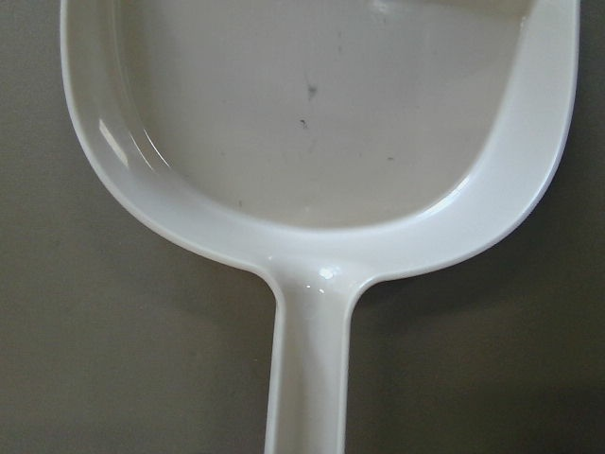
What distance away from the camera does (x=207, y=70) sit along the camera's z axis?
0.728 ft

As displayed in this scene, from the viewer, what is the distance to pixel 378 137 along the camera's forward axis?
0.764ft

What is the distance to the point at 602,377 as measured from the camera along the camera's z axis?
259 mm

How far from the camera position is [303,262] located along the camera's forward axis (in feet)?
0.727

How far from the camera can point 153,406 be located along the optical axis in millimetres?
233

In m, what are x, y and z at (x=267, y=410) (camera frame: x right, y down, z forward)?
(-0.019, 0.098, 0.239)

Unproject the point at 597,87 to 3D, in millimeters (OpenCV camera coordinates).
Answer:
(167, -80, 247)

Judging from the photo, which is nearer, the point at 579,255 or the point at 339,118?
the point at 339,118

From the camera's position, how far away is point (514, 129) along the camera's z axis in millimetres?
238

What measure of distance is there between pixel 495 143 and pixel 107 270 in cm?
21.7

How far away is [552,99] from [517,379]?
6.20 inches

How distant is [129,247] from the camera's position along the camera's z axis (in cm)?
22.7

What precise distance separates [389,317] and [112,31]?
0.671ft

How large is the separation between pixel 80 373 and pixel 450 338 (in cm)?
20.0

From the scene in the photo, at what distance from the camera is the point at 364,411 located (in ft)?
0.804

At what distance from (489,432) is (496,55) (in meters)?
0.212

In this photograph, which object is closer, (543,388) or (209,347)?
(209,347)

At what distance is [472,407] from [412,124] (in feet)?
0.535

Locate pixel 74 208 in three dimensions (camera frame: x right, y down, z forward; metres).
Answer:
(-0.116, -0.011, 0.223)

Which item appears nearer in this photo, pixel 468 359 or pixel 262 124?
pixel 262 124

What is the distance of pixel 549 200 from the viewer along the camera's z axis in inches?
9.78
